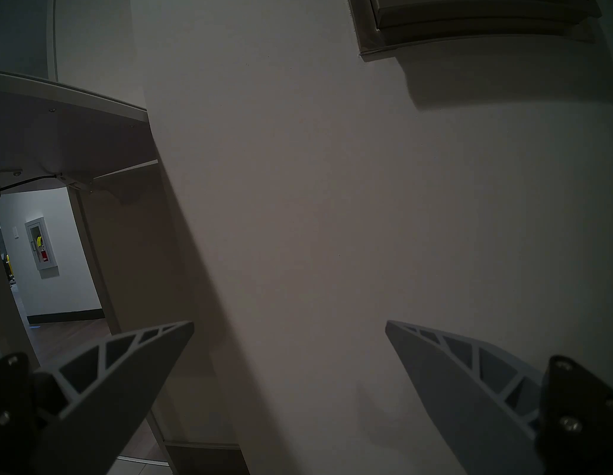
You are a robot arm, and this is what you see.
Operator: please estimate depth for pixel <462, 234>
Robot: 34.8 centimeters
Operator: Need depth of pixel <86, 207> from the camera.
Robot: 68.2 centimeters
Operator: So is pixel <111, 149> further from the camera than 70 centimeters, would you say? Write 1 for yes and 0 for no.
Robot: 0
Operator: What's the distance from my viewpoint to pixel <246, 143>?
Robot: 35.2 centimeters
